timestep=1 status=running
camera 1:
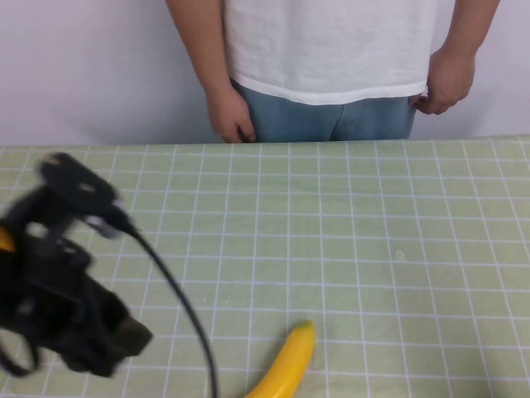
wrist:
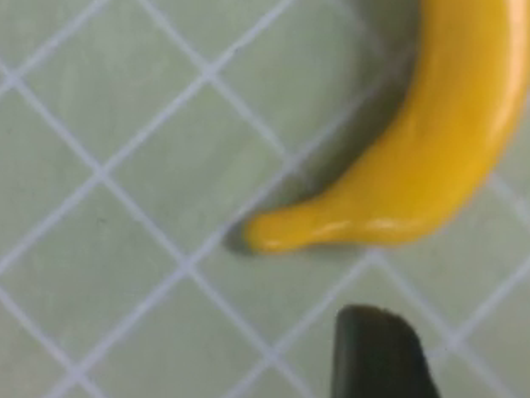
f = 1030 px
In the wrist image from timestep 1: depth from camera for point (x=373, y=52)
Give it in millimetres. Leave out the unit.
341
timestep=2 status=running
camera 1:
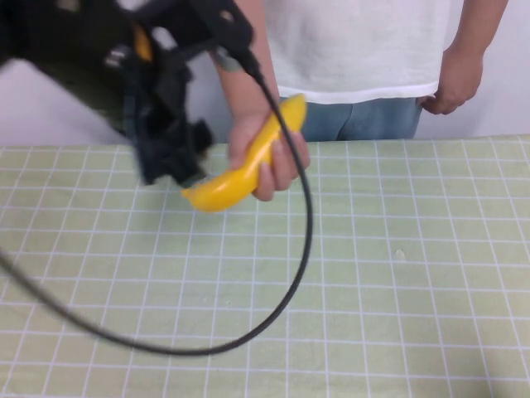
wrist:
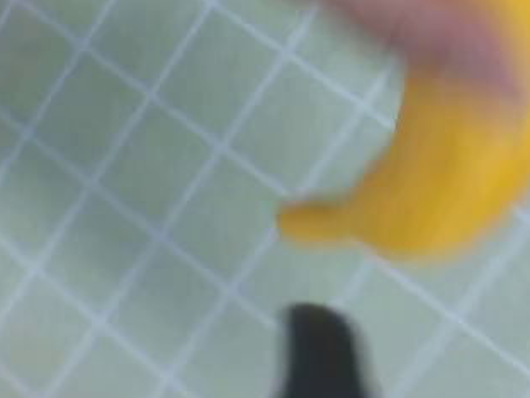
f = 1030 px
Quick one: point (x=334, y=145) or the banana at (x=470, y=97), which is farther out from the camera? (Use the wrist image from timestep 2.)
point (x=334, y=145)
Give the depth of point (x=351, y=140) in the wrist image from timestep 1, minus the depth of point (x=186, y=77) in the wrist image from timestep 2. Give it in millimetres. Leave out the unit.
-108
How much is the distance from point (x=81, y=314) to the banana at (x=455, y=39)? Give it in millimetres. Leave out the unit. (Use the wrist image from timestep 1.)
142
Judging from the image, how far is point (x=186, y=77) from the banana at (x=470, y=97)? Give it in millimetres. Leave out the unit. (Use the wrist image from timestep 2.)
246
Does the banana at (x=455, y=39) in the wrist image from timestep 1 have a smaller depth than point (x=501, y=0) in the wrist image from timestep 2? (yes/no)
no
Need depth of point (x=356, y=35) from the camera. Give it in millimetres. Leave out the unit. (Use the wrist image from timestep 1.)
340
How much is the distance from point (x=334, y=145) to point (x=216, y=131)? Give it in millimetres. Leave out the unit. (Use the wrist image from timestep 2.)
52
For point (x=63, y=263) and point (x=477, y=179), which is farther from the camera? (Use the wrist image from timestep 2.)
point (x=63, y=263)
